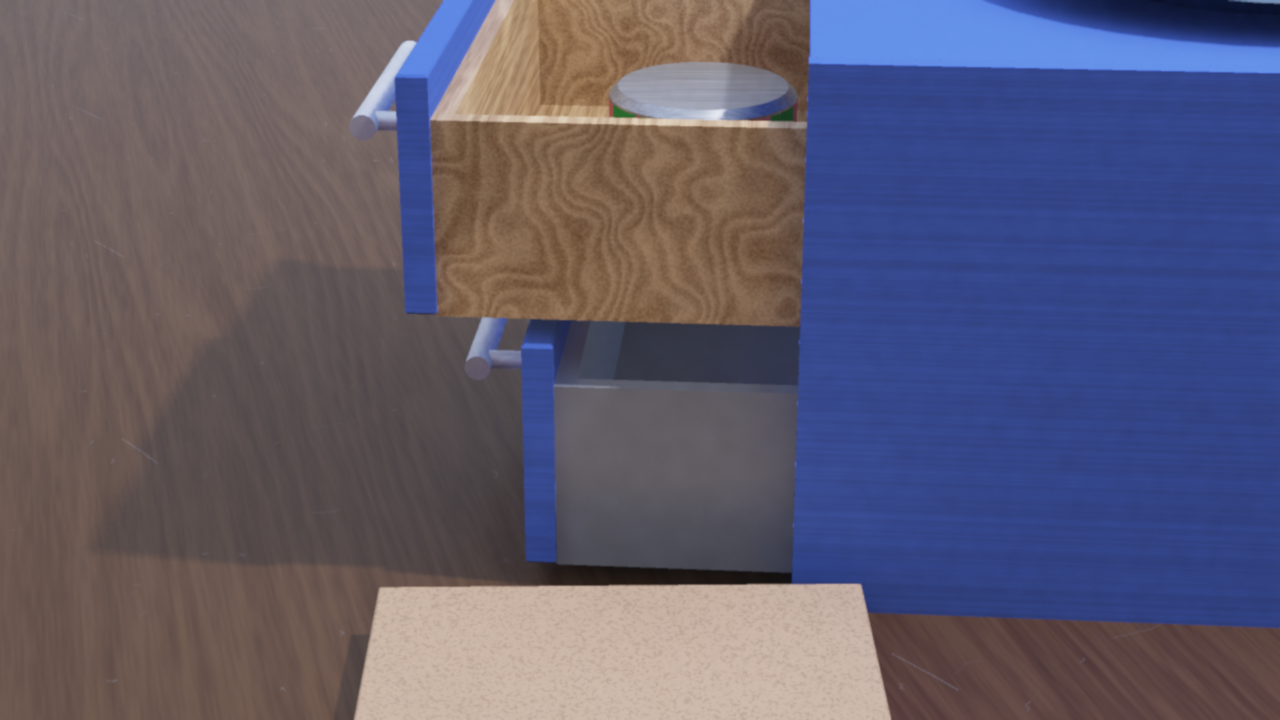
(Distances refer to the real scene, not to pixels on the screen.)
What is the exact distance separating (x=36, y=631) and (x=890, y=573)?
12.95 inches

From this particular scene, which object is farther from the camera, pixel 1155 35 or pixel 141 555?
pixel 141 555

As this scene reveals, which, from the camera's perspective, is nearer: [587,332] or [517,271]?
[517,271]

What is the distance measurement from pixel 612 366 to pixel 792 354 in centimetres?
9.4

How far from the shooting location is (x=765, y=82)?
0.976 m

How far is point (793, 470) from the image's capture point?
835mm

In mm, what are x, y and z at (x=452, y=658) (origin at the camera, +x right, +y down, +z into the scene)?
(-67, 106, 768)

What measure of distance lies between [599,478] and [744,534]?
61 millimetres

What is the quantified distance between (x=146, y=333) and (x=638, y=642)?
42.3cm

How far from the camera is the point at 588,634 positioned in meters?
0.783

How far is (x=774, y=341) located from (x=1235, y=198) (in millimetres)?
333

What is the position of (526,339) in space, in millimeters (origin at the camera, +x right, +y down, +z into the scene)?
(-43, -8, 826)

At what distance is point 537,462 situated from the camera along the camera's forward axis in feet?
2.755

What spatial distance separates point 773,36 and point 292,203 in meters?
0.367

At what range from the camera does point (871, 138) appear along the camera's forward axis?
765 mm

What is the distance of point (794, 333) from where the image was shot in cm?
107.0

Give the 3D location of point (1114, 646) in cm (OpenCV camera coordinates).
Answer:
(18.0, 10.9, 81.8)

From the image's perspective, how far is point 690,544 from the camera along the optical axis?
852 millimetres

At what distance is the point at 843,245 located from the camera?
78.2 centimetres

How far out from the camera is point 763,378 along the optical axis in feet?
3.344
